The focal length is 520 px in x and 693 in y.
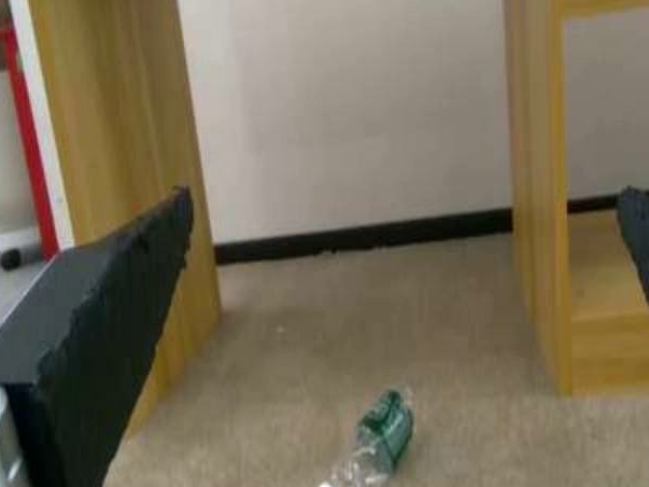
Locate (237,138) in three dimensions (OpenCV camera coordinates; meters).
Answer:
(-0.221, -0.204, 1.338)

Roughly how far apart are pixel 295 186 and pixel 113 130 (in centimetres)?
57.7

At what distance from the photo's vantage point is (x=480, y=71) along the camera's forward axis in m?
1.185

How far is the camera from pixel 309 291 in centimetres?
114.7

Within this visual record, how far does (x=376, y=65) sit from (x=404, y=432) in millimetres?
782

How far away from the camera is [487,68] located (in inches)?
46.50

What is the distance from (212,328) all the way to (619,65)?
1.000 metres

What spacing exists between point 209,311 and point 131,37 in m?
0.431

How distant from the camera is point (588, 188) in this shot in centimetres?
117.2

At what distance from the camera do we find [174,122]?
99.5cm

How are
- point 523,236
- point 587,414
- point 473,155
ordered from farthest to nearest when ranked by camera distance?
point 473,155
point 523,236
point 587,414

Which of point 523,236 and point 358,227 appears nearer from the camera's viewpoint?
point 523,236

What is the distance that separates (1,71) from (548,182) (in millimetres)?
1626

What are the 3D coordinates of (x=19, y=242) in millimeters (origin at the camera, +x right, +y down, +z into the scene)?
(-965, -4, 1717)

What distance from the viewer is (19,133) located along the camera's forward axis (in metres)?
1.657

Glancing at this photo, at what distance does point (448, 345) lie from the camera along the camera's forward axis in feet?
2.797

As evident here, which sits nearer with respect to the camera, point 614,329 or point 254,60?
point 614,329

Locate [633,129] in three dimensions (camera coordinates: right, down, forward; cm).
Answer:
(71.6, -19.7, 112.8)

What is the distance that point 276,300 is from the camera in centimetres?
114.8

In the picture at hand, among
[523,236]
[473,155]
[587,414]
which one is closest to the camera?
[587,414]

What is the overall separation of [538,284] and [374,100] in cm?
60.6

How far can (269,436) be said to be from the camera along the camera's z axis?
74.7cm
